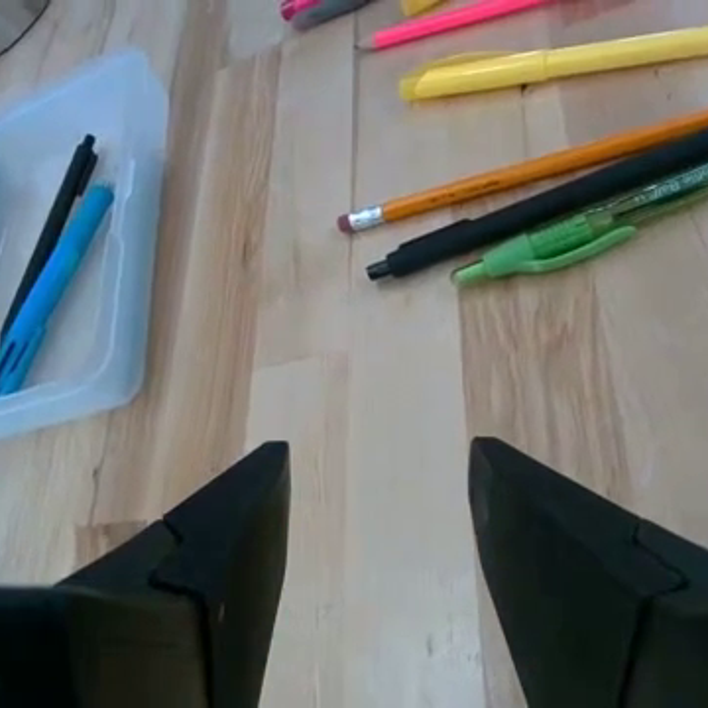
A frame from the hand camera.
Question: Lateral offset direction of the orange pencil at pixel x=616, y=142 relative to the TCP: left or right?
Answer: Pretty sure it's right.

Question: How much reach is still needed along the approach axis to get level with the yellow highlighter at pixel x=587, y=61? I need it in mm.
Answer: Around 170 millimetres forward.

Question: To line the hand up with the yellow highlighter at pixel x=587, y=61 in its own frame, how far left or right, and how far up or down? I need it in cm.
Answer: It's 9 centimetres right and 8 centimetres up.

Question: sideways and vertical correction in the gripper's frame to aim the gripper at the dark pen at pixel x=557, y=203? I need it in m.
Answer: You'd move 0.07 metres right and 0.03 metres up.

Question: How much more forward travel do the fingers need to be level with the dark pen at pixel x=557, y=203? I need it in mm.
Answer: 132 millimetres along the approach axis.

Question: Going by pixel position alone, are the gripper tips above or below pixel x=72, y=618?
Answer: The gripper tips appear above pixel x=72, y=618 in the shot.

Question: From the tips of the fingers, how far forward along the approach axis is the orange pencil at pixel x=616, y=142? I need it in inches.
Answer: Looks like 5 inches.

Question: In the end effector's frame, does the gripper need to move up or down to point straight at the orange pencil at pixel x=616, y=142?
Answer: It's up in the gripper's frame.

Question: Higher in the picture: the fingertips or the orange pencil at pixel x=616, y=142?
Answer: The orange pencil at pixel x=616, y=142 is higher in the picture.

